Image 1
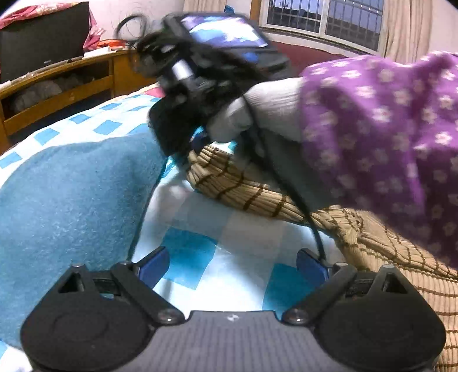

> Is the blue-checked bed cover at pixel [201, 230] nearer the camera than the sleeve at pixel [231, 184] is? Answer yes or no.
Yes.
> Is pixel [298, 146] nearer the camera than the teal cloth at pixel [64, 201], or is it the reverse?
Pixel [298, 146].
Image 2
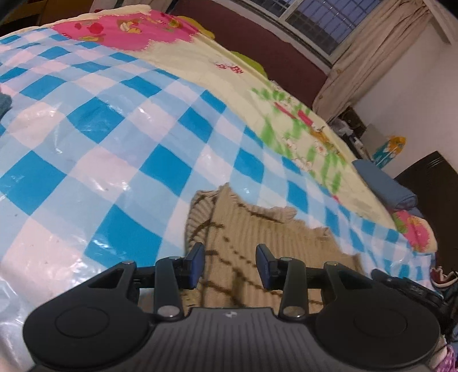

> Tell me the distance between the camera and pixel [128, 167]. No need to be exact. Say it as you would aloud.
Two hundred five millimetres.
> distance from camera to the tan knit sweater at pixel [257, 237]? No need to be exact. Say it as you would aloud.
Two hundred fifty millimetres.
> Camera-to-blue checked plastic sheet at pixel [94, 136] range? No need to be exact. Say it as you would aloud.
One hundred ninety-three millimetres.
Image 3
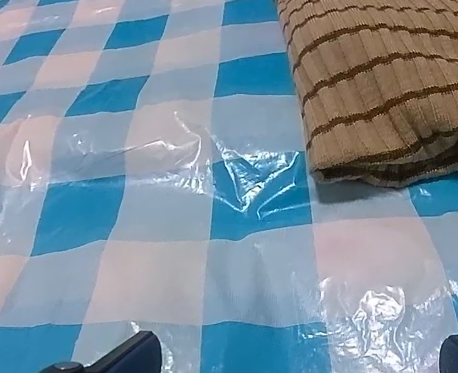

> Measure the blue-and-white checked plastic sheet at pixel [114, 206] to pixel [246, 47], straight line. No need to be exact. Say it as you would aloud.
One hundred seventy millimetres.
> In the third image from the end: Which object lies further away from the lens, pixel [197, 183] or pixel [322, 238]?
Pixel [197, 183].
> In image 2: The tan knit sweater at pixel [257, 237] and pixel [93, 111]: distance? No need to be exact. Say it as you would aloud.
Two hundred fifty-three millimetres.
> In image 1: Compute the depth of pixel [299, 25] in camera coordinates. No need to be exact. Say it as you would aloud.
One thousand seven hundred fifty millimetres.
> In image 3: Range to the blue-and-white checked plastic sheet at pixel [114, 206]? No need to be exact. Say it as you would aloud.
Two hundred sixty-four millimetres.
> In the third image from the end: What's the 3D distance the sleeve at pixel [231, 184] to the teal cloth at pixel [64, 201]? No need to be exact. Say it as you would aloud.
One hundred seventy-seven millimetres.
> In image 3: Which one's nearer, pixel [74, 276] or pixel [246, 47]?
Pixel [74, 276].
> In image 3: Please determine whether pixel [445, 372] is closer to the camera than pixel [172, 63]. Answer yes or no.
Yes.
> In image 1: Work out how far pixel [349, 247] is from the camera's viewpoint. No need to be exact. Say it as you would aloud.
One hundred ninety-six millimetres.
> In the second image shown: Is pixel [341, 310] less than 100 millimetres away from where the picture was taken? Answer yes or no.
Yes.
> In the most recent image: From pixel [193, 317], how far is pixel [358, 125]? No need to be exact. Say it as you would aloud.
One hundred twenty-nine millimetres.
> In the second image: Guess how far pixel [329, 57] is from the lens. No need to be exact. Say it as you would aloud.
One thousand six hundred seventy millimetres.
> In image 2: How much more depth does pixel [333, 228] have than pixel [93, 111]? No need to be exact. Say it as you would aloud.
Two hundred two millimetres.
